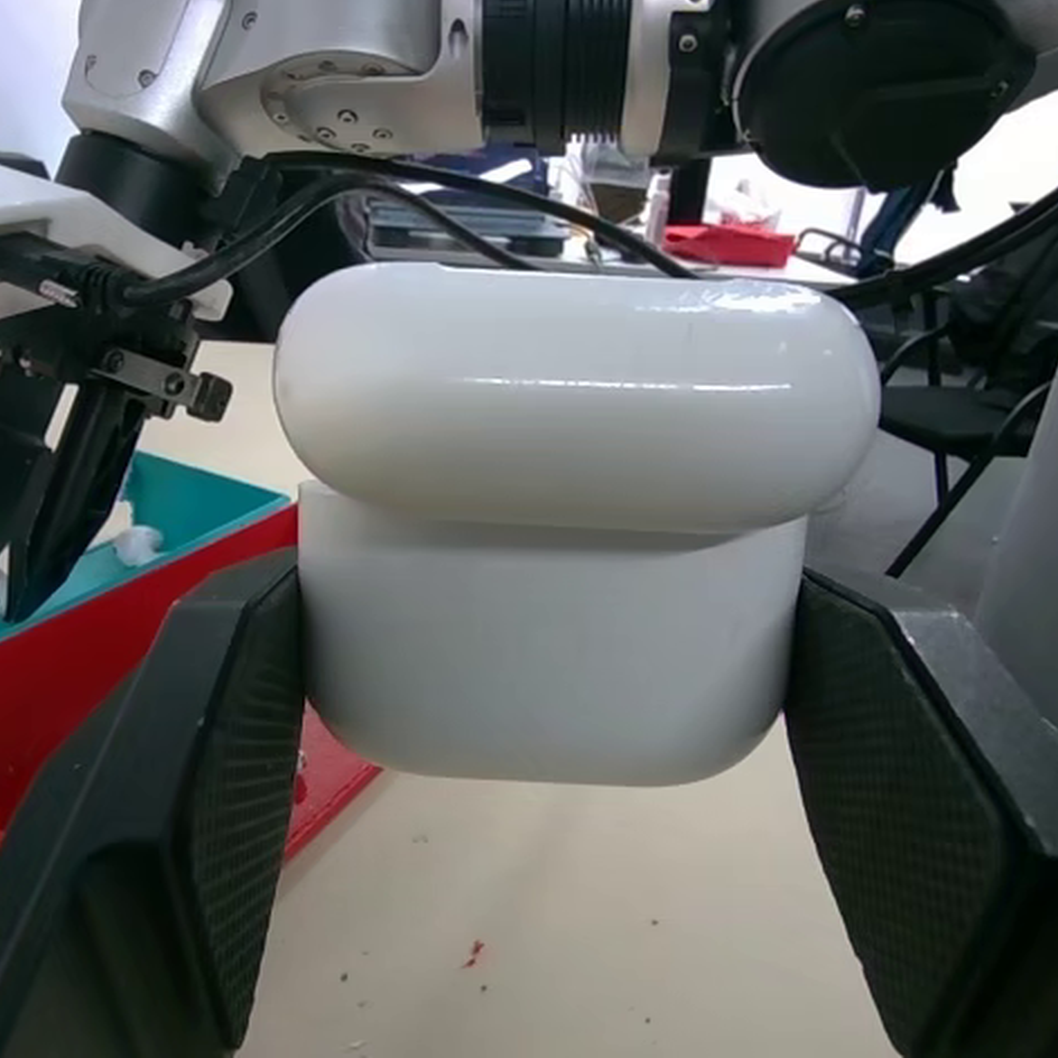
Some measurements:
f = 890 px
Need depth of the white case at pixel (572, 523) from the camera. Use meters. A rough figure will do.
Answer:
0.08m
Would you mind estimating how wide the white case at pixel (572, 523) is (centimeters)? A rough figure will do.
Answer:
5cm
